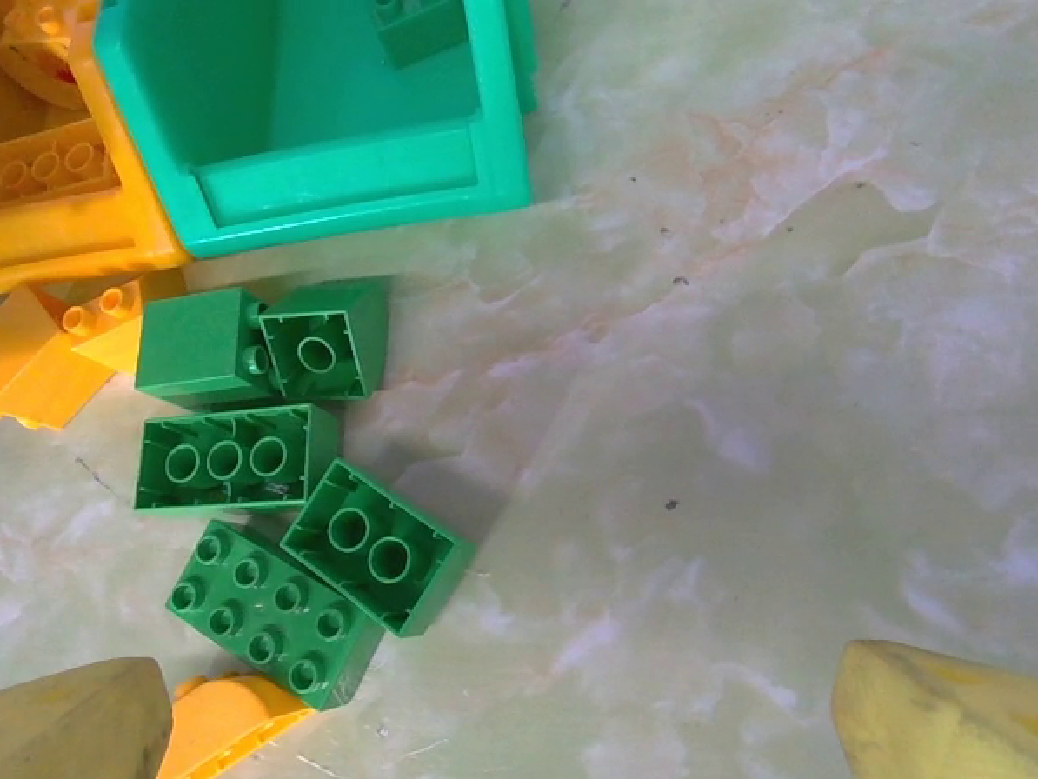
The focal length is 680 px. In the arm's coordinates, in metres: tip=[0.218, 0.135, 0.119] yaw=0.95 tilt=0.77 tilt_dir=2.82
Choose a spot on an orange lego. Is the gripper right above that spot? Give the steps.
Orange lego: pixel (230, 732)
Going straight down, the gripper lands at: (604, 652)
Gap right in the picture ~ -0.098 m
Gap up in the picture ~ -0.019 m
Picture right, in the arm's axes = (cos(yaw), sin(yaw)) = (cos(0.95), sin(0.95)) = (0.582, 0.813)
Picture up, in the arm's axes = (-sin(yaw), cos(yaw)) = (-0.813, 0.582)
Move = gap right * picture right + gap up * picture up = -0.098 * (0.582, 0.813) + (-0.019) * (-0.813, 0.582) = (-0.042, -0.091) m
Target = tip + move = (0.218, 0.135) + (-0.042, -0.091) = (0.176, 0.044) m
Length of the move = sqrt((-0.042)**2 + (-0.091)**2) = 0.100 m
Lined up (within 0.02 m)? 0.100 >= 0.02, so no
